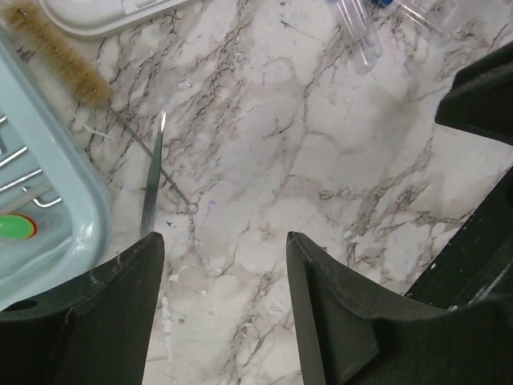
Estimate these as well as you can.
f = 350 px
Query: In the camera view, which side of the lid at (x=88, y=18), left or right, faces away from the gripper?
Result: left
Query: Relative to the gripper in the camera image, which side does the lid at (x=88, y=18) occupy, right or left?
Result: left
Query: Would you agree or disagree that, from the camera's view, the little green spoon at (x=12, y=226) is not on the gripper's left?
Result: disagree
